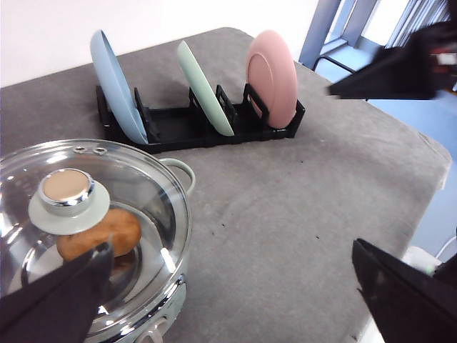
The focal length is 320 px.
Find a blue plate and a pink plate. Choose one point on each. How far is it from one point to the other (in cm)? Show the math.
Blue plate: at (113, 82), depth ~ 48.5 cm
Pink plate: at (270, 67), depth ~ 60.9 cm
Difference across the image ~ 25.4 cm
Depth difference = 60.9 - 48.5 = 12.4 cm
Straight-line distance = sqrt(difference across the image**2 + depth difference**2) = sqrt(25.4**2 + 12.4**2) = 28.3 cm
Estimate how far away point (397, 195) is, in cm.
67.9
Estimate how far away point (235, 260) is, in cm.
49.9
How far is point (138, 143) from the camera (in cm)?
58.2
